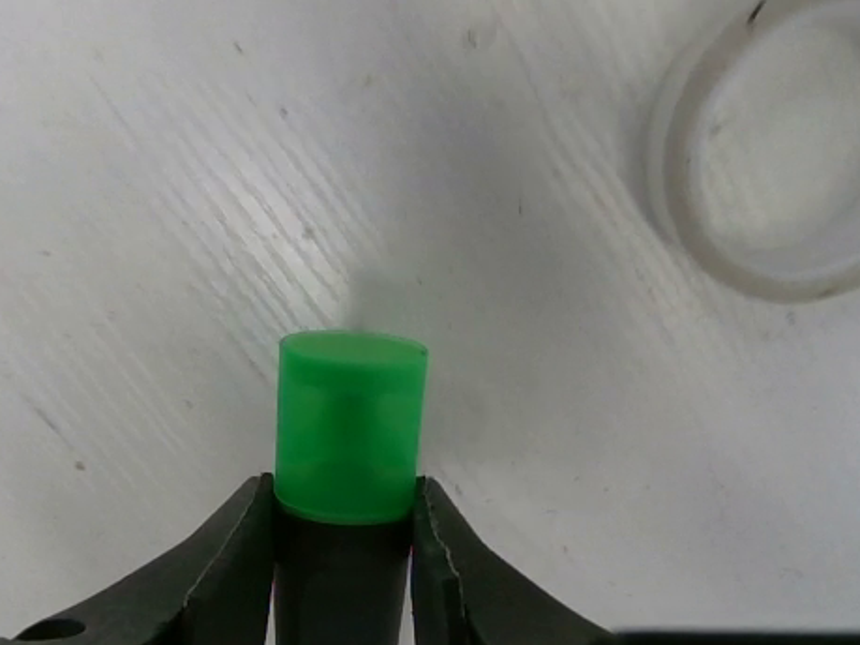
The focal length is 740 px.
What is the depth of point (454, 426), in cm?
16.3
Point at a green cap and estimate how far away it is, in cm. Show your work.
Position in the image: (353, 422)
Endpoints: (346, 524), (353, 333)
Apparent size = √((353 − 346)² + (524 − 333)²) = 191 px
Physical size ≈ 3.4 cm
Distance = focal length × physical size ÷ apparent size = 740 × 3.4 ÷ 191 = 13.2 cm
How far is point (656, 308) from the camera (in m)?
0.146
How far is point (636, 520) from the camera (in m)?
0.166
